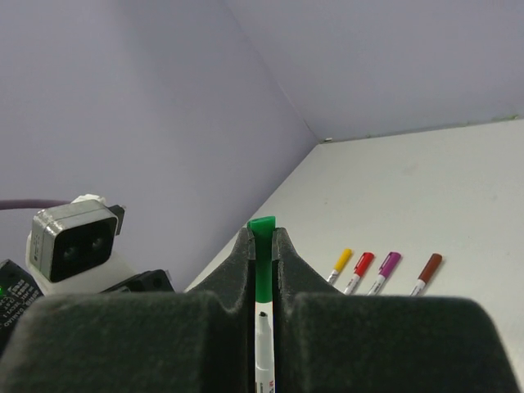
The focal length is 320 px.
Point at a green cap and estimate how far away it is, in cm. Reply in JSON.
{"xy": [263, 227], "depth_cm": 13.7}
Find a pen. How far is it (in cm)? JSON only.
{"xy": [391, 259], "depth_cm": 43.9}
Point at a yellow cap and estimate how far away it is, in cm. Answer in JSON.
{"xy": [341, 264], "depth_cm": 49.9}
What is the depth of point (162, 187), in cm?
76.3
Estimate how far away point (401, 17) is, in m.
0.548
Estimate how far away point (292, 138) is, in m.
0.935
